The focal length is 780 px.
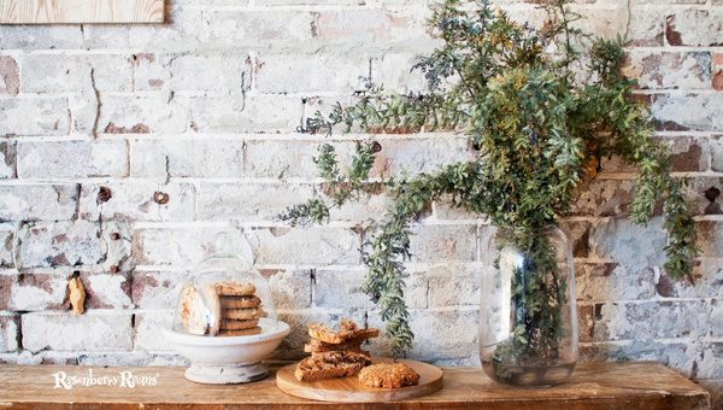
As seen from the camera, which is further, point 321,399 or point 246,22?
point 246,22

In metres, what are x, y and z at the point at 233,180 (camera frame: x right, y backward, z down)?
(-0.29, -1.78, -0.06)

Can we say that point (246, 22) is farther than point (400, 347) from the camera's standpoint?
Yes

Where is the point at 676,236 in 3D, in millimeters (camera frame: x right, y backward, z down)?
(663, -1643, 67)

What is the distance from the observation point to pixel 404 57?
1.78 metres

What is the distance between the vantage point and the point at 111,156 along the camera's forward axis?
5.85 ft

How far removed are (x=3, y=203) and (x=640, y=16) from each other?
1.52 m

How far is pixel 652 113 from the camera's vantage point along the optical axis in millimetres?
1764

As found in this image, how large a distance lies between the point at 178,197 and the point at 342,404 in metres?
0.64

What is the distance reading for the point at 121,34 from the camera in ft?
5.86

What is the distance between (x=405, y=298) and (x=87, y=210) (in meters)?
0.75

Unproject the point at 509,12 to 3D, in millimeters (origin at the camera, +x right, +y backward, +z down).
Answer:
(336, -1774, -437)

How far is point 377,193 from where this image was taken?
1.77 meters

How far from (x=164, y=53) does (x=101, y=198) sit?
360 millimetres

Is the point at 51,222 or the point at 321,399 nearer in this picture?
the point at 321,399

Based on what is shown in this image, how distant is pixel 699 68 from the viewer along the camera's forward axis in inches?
70.3

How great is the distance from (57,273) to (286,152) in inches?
23.4

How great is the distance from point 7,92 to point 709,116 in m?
1.61

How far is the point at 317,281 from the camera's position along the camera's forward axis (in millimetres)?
1776

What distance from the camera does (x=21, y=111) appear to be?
1.79 metres

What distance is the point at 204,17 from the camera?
5.84ft
